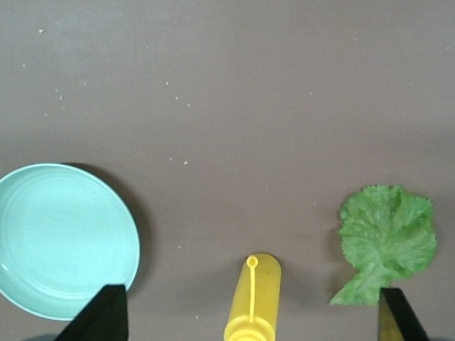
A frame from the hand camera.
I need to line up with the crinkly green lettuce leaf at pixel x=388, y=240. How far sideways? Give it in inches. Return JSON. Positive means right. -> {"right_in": 5}
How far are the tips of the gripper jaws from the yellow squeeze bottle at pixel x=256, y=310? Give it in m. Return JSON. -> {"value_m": 0.26}
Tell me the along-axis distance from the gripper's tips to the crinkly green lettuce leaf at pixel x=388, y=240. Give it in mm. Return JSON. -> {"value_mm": 331}
